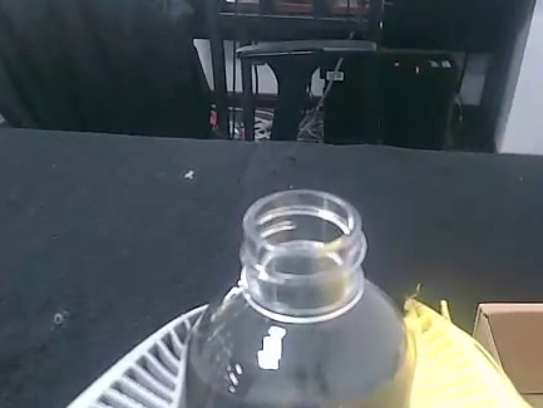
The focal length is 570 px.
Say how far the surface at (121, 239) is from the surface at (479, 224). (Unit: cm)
Roughly 23.8 cm
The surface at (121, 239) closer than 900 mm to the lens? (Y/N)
Y
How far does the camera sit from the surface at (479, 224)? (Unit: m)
Roughly 0.383 m
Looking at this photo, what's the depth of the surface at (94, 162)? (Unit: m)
Roughly 0.438 m
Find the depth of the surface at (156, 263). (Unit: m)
Roughly 0.345 m
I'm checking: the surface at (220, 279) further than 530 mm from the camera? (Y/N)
N
